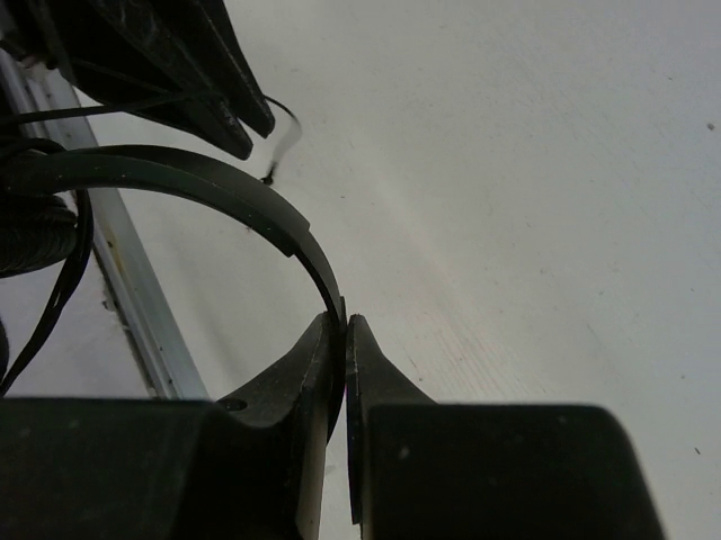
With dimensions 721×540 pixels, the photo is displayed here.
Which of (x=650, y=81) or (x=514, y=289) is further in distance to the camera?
(x=650, y=81)

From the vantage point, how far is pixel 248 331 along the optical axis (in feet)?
1.203

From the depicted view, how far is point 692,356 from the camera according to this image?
0.328 m

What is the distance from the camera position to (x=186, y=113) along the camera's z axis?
0.203 m

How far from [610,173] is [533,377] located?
0.612 feet

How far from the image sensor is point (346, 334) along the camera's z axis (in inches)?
4.95

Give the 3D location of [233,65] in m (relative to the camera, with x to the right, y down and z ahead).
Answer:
(-0.056, -0.094, 0.194)

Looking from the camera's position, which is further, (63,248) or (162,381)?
(162,381)

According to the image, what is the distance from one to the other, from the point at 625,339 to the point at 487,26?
0.314m

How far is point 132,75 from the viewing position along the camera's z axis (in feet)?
0.630

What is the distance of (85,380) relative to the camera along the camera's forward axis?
0.367 metres

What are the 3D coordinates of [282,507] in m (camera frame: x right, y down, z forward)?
(-0.011, 0.032, 0.061)

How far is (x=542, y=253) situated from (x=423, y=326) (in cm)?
11.5

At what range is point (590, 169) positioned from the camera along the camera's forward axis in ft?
1.230

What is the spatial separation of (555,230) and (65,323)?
42.8 cm

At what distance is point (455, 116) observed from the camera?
1.313 feet

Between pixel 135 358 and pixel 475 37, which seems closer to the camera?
pixel 135 358
